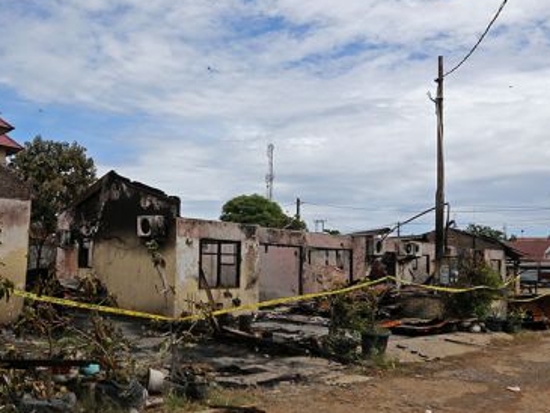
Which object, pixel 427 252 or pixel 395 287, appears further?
pixel 427 252

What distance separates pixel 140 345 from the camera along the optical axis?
32.3 feet

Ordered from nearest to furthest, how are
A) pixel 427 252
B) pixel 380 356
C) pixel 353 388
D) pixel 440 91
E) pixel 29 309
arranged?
pixel 29 309 < pixel 353 388 < pixel 380 356 < pixel 440 91 < pixel 427 252

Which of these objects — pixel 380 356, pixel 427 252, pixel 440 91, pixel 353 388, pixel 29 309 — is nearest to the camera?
pixel 29 309

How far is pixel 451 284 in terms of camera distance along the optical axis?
51.5 ft

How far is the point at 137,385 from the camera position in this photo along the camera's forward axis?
18.0 ft

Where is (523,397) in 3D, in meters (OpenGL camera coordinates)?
(3.12, -2.48, -7.37)

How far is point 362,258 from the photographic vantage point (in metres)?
19.4

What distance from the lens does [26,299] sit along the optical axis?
553cm

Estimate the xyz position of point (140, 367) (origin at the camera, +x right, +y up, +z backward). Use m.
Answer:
(-1.72, -2.06, -6.44)

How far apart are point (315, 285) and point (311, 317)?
4.18m

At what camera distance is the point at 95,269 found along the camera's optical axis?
1641 centimetres

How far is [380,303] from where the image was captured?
575 inches

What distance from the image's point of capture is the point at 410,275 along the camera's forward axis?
21.6 metres

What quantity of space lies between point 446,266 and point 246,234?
644 cm

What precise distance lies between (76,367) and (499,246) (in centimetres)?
2744

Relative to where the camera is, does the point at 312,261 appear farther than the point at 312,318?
Yes

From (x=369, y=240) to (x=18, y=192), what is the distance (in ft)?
44.5

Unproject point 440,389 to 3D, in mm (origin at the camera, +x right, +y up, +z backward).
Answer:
(2193, -2523, -7608)

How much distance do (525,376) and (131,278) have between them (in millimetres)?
10058

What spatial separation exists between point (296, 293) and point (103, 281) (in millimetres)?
6980

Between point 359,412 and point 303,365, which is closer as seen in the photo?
point 359,412

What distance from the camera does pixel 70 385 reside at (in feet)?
17.5
